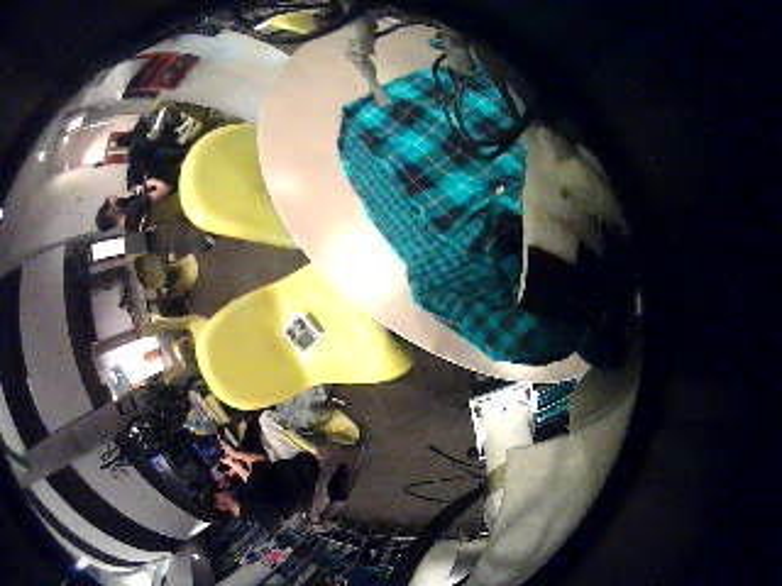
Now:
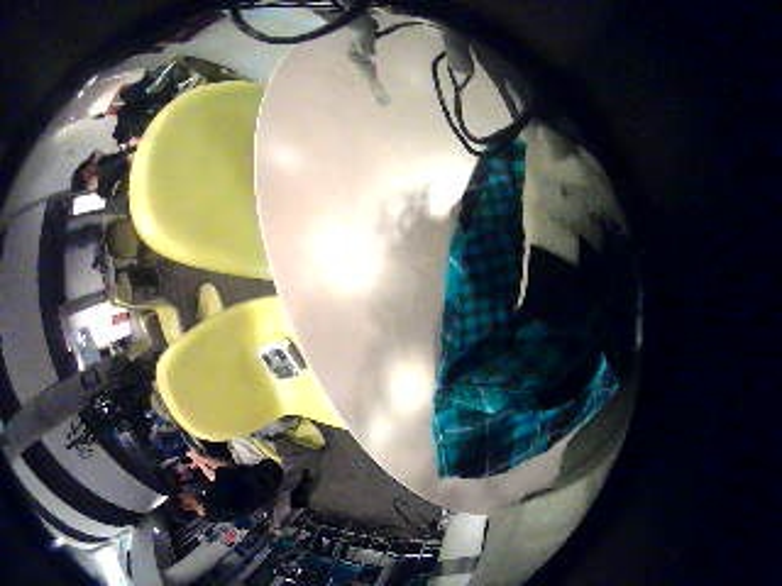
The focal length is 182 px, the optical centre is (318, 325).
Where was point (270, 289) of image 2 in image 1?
hidden
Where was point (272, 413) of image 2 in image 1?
[301, 381]
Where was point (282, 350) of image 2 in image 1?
[302, 318]
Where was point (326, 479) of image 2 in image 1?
[364, 476]
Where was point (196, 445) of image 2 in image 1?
[233, 444]
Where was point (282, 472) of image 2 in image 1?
[318, 467]
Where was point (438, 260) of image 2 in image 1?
[337, 168]
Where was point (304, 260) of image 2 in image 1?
[289, 194]
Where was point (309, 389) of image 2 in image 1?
[331, 352]
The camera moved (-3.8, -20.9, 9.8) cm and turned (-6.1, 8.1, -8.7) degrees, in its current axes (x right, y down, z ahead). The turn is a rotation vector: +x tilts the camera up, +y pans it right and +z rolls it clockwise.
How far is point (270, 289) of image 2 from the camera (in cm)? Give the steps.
In image 1: hidden, so can't triangulate
Depth: about 123.6 cm
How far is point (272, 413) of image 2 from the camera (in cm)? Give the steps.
In image 1: (301, 381)
Lens distortion: too large to triangulate
Depth: about 69.5 cm
